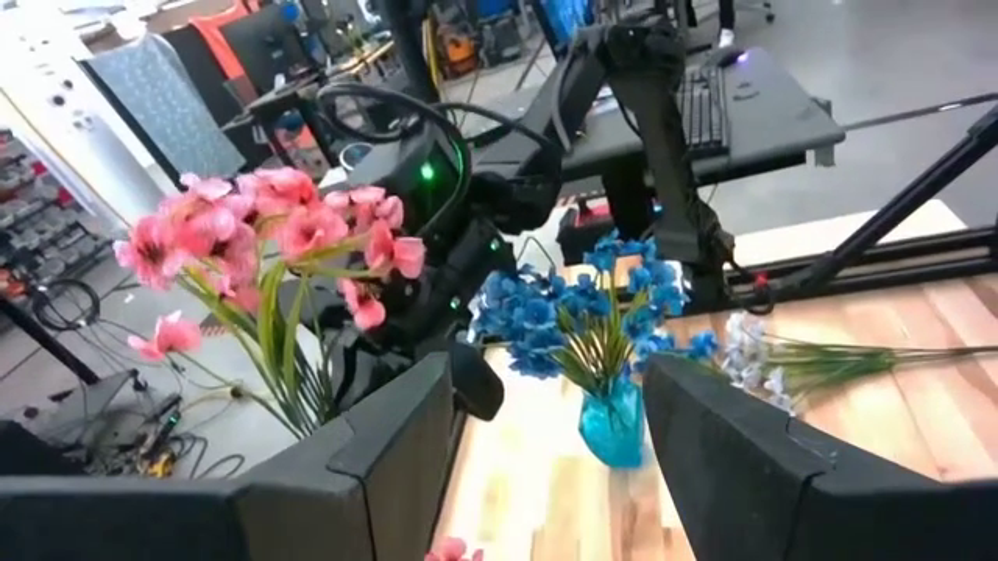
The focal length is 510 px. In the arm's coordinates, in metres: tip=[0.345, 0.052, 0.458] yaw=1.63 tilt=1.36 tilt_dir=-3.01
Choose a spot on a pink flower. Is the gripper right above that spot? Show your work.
Pink flower: at (150, 254)
Going straight down, the gripper lands: below the picture
Gap right in the picture: about -0.169 m
Gap up in the picture: about 0.112 m
Picture right, in the arm's axes = (cos(yaw), sin(yaw)) = (cos(1.63), sin(1.63)) = (-0.059, 0.998)
Picture up, in the arm's axes = (-sin(yaw), cos(yaw)) = (-0.998, -0.059)
Move = gap right * picture right + gap up * picture up = -0.169 * (-0.059, 0.998) + 0.112 * (-0.998, -0.059) = (-0.102, -0.175) m
New position = tip + move = (0.345, 0.052) + (-0.102, -0.175) = (0.243, -0.123) m
Length of the move = sqrt((-0.102)^2 + (-0.175)^2) = 0.203 m
Lined up (within 0.02 m)? 0.203 >= 0.02, so no
